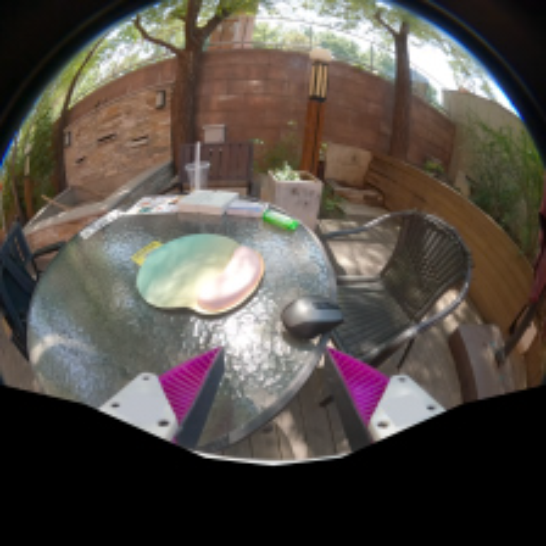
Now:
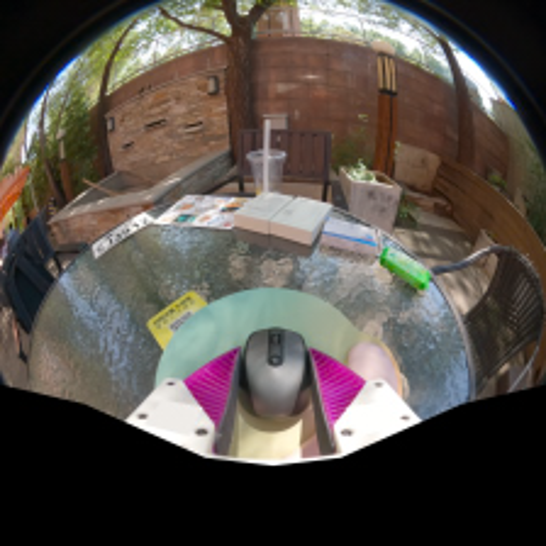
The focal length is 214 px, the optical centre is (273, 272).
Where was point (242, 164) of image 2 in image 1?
[182, 174]
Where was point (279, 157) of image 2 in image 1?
[205, 166]
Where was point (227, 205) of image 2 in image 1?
[172, 200]
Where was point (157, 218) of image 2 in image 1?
[126, 211]
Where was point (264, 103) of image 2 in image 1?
[205, 115]
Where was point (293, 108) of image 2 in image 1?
[231, 118]
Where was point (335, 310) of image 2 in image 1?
[229, 239]
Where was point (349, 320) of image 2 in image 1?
[237, 242]
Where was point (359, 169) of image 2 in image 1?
[285, 170]
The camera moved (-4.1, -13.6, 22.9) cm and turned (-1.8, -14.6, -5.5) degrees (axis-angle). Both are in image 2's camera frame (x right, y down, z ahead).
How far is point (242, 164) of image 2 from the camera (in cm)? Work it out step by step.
Same point in image 1: (182, 174)
Lens distortion: too large to triangulate
Depth ≈ 104.6 cm
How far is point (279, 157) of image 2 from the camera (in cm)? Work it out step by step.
Same point in image 1: (205, 166)
Lens distortion: too large to triangulate
Depth ≈ 42.1 cm
